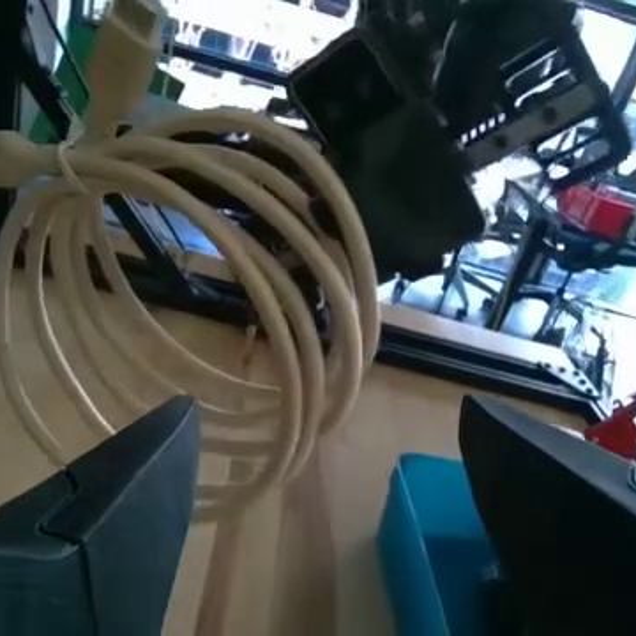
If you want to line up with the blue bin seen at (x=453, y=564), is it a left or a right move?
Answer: right
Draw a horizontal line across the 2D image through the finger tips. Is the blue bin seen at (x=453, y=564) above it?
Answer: no
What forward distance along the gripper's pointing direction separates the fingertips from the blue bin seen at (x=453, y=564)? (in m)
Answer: 0.244
